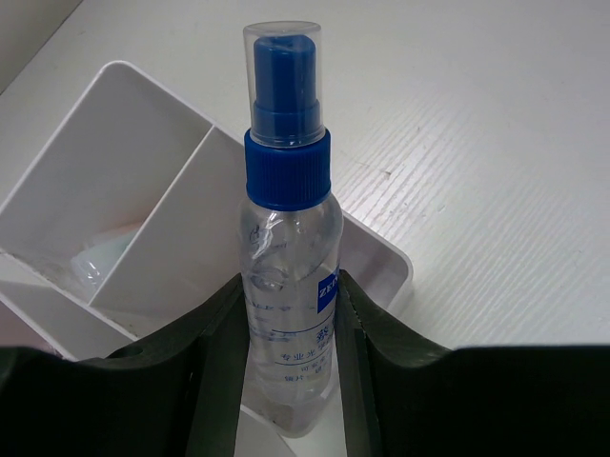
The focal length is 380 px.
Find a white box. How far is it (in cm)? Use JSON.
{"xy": [134, 156], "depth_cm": 18.2}
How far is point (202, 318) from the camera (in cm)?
9.6
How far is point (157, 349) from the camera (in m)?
0.07
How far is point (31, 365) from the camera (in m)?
0.04
